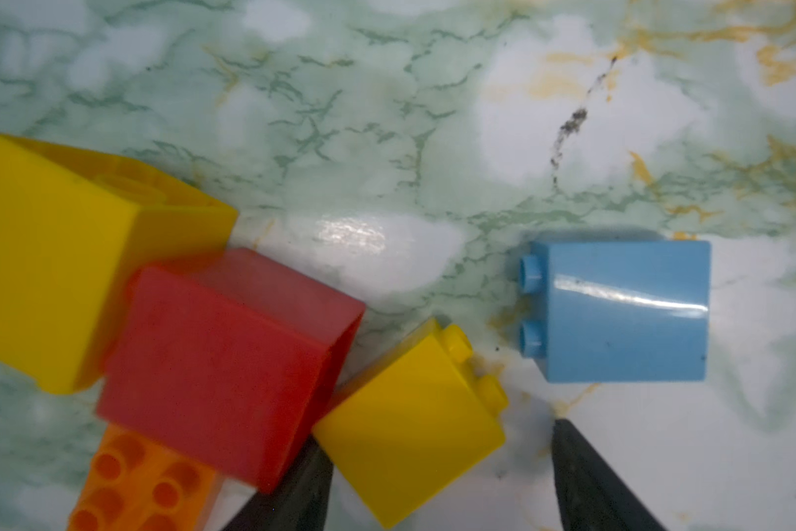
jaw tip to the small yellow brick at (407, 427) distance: 22 mm
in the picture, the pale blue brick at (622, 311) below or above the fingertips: above
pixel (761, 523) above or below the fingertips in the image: below
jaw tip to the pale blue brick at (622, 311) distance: 60 mm
